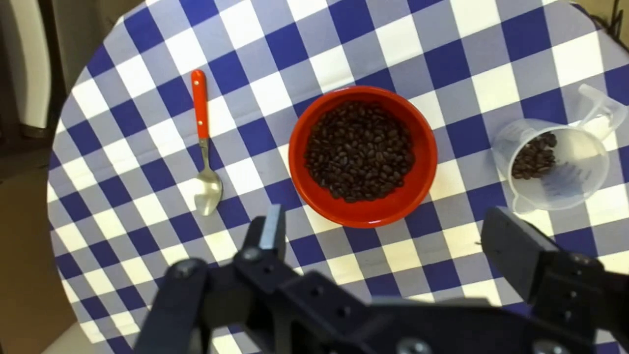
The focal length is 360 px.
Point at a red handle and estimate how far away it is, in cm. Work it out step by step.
Position in the image: (199, 87)
Edges: (198, 69), (202, 138)
Size in the image = sqrt((202 - 198)^2 + (138 - 69)^2) = 69 px
Real size ≈ 8.7 cm
Depth = focal length * real size / size in the image = 360 * 8.7 / 69 = 45.4 cm
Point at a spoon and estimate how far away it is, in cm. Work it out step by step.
Position in the image: (206, 199)
Edges: (205, 78), (208, 214)
Size in the image = sqrt((208 - 205)^2 + (214 - 78)^2) = 136 px
Real size ≈ 19.0 cm
Depth = focal length * real size / size in the image = 360 * 19.0 / 136 = 50.3 cm
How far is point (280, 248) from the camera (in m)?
0.130
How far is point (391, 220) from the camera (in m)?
0.415
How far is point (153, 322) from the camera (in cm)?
8.8
